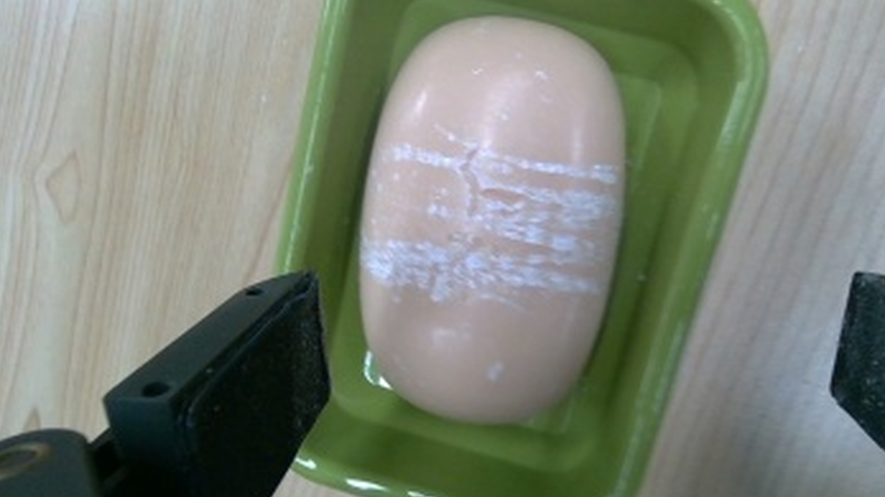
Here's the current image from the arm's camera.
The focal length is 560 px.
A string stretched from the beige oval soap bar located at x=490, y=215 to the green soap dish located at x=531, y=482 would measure 7.2 cm.
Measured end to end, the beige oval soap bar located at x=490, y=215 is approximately 8.8 cm.
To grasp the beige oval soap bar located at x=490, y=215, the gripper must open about 5.5 cm.
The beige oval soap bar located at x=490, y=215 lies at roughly 11.6 cm from the camera.
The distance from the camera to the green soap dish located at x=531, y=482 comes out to 14.4 cm.
